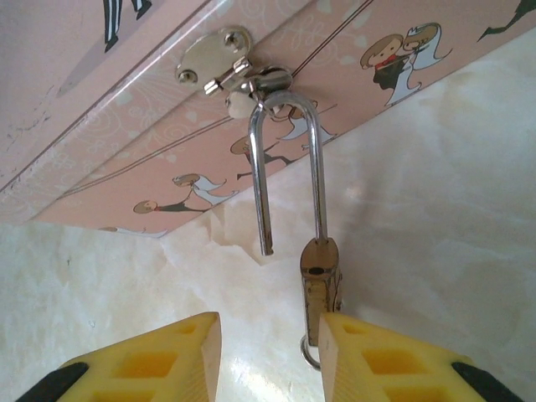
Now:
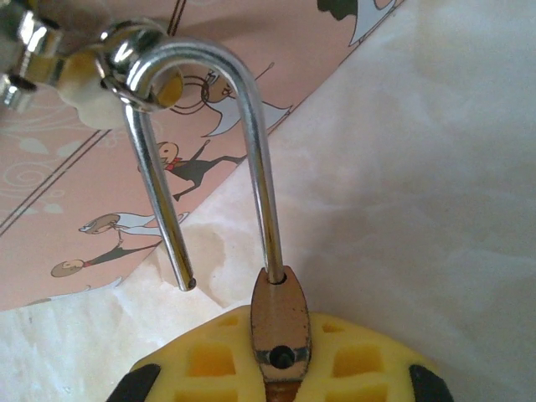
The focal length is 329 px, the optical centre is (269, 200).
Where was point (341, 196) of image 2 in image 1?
[371, 194]
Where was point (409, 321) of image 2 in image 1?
[404, 284]
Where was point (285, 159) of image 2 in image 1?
[334, 163]
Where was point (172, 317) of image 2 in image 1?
[213, 269]
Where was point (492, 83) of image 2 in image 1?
[485, 138]
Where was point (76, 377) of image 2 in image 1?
[104, 313]
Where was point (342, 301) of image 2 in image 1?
[358, 267]
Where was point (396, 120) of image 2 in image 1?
[419, 150]
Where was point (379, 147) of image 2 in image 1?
[404, 166]
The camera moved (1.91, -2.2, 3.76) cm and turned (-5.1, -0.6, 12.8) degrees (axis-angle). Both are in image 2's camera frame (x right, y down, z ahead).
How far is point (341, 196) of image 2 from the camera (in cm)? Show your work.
Same point in image 1: (371, 194)
Lens distortion: small
With the camera's turn undone = (371, 194) rotated by (5.1, 0.6, -12.8) degrees = (368, 142)
Shift in y = 142 - 196 = -54 px
Pixels from centre = 142 - 200 = -58 px
Depth = (focal length × move down - pixels from centre × move ahead) / shift = (329 × (-2.2) - (-58) × 3.76) / (-54) = (-723.8 - (-218.08)) / (-54) = -505.72 / (-54) = 9.4 cm
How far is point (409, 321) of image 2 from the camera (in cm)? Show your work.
Same point in image 1: (404, 284)
Lens distortion: small
With the camera's turn undone = (404, 284) rotated by (5.1, 0.6, -12.8) degrees = (418, 222)
Shift in y = 222 - 321 = -99 px
Pixels from centre = 222 - 200 = 22 px
Depth = (focal length × move down - pixels from centre × move ahead) / shift = (329 × (-2.2) - 22 × 3.76) / (-99) = (-723.8 - 82.72) / (-99) = -806.52 / (-99) = 8.1 cm
